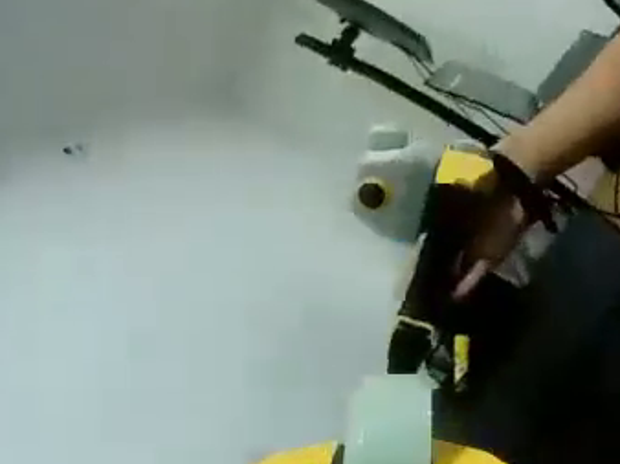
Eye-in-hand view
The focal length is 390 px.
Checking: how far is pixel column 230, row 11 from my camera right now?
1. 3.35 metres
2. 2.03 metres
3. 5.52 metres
2

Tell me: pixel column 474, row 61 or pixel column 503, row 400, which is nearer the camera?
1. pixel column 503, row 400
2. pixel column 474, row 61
1

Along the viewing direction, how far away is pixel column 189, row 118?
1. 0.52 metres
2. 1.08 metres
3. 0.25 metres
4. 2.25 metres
4

